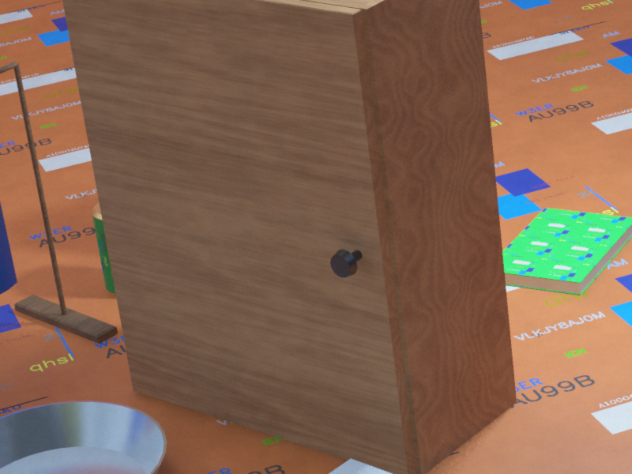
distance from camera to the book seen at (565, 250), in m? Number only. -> 2.49
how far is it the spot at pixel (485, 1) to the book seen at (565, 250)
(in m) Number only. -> 0.99
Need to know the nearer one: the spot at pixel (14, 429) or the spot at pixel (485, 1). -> spot at pixel (14, 429)
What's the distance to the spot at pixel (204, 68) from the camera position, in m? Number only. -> 2.05
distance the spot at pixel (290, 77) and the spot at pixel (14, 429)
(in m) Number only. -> 0.53
